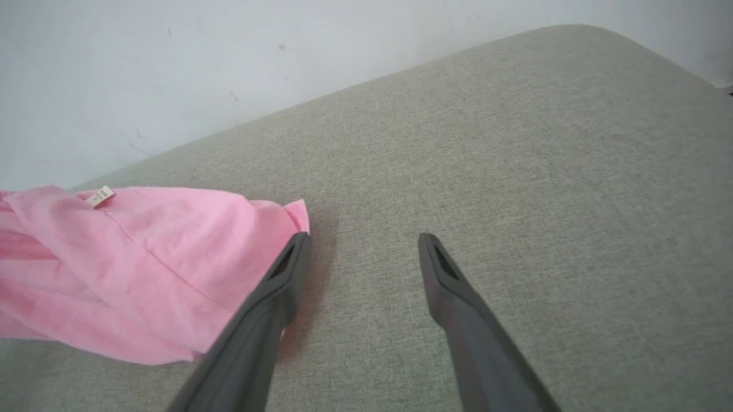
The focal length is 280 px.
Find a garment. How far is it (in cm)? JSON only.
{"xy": [130, 273], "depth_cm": 16.6}
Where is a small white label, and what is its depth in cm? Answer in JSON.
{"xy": [103, 198], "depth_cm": 21.6}
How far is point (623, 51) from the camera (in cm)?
29.4
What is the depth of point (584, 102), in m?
0.249
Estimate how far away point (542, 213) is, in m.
0.190
